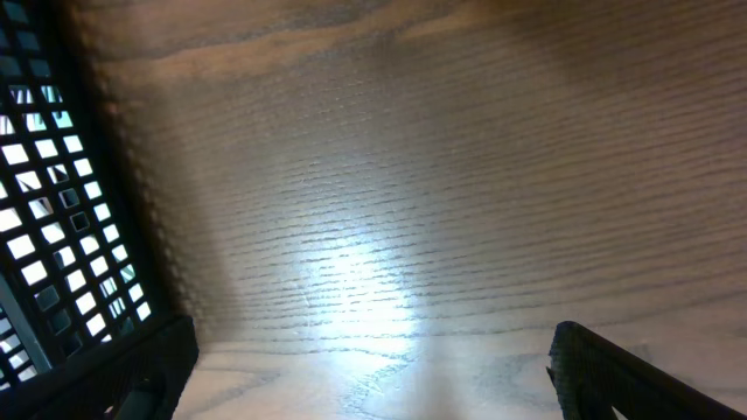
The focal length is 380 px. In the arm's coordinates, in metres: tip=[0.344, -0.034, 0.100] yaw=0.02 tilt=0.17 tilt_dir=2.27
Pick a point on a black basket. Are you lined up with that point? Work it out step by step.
Black basket: pixel (84, 293)
Spot straight below the gripper: (394, 212)
Gap right in the picture ≈ -0.146 m
Gap up in the picture ≈ -0.032 m
Picture right, in the arm's axes = (cos(yaw), sin(yaw)) = (cos(0.02), sin(0.02)) = (1.000, 0.020)
Picture up, in the arm's axes = (-sin(yaw), cos(yaw)) = (-0.020, 1.000)
Move = gap right · picture right + gap up · picture up = -0.146 · (1.000, 0.020) + (-0.032) · (-0.020, 1.000) = (-0.145, -0.035) m
Goal = tip + move = (0.344, -0.034) + (-0.145, -0.035) = (0.199, -0.069) m
Length of the move = √((-0.145)² + (-0.035)²) = 0.149 m
Lined up (within 0.02 m)? 0.149 ≥ 0.02, so no
